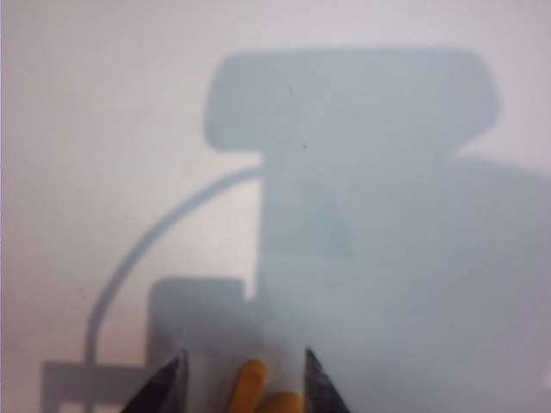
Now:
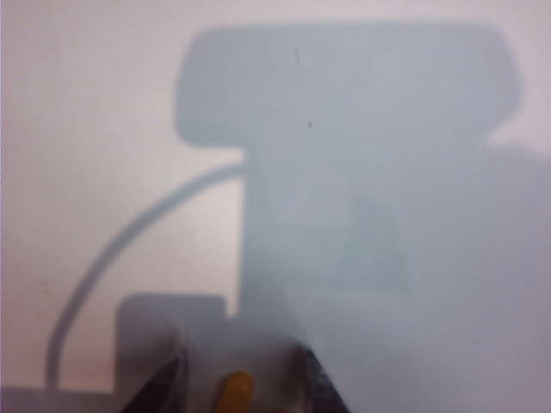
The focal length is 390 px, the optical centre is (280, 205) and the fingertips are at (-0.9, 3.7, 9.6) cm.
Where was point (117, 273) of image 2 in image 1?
[151, 259]
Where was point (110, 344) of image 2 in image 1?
[143, 323]
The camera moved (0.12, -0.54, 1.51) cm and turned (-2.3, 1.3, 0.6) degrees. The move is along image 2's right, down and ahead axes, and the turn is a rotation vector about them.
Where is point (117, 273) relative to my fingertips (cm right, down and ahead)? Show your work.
In image 1: (151, 259)
Lens distortion: small
With the camera's turn undone = (151, 259) rotated by (2.3, -1.3, -0.6) degrees = (142, 245)
Parallax in y = 245 - 273 = -28 px
Pixels from centre = 245 - 205 = 40 px
Depth = (focal length * move down - pixels from centre * move ahead) / parallax = (390 * (-0.54) - 40 * 1.51) / (-28) = (-210.6 - 60.4) / (-28) = -271 / (-28) = 9.7 cm
Right of the camera = (x - centre x) * depth / focal length = (117 - 280) * 9.7 / 390 = -4.1 cm
Down from the camera = (y - centre y) * depth / focal length = (273 - 205) * 9.7 / 390 = 1.7 cm
From the fingertips = (right, down, depth) - fingertips = (-4.1, 1.7, 9.7) - (-0.9, 3.7, 9.6) = (-3.2, -2.0, 0.1) cm
Between the fingers? maybe
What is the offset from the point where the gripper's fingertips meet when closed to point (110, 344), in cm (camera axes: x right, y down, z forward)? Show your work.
In image 1: (143, 323)
Lens distortion: small
With the camera's turn undone = (143, 323) rotated by (2.3, -1.3, -0.6) degrees = (136, 308)
Parallax in y = 308 - 344 = -36 px
Pixels from centre = 308 - 205 = 103 px
Depth = (focal length * move down - pixels from centre * move ahead) / parallax = (390 * (-0.54) - 103 * 1.51) / (-36) = (-210.6 - 155.53) / (-36) = -366.13 / (-36) = 10.2 cm
Right of the camera = (x - centre x) * depth / focal length = (110 - 280) * 10.2 / 390 = -4.4 cm
Down from the camera = (y - centre y) * depth / focal length = (344 - 205) * 10.2 / 390 = 3.6 cm
From the fingertips = (right, down, depth) - fingertips = (-4.4, 3.6, 10.2) - (-0.9, 3.7, 9.6) = (-3.5, -0.1, 0.6) cm
Between the fingers? maybe
